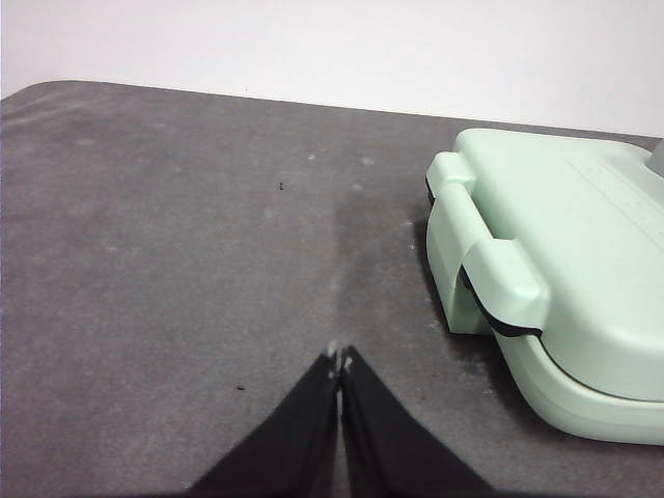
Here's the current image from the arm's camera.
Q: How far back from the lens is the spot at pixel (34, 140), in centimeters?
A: 49.0 cm
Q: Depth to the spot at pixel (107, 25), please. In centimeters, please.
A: 63.2 cm
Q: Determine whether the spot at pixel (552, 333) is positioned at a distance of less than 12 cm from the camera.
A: No
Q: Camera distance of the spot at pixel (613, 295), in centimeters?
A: 21.2 cm
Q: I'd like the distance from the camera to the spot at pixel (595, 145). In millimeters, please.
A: 381 mm
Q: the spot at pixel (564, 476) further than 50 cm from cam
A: No
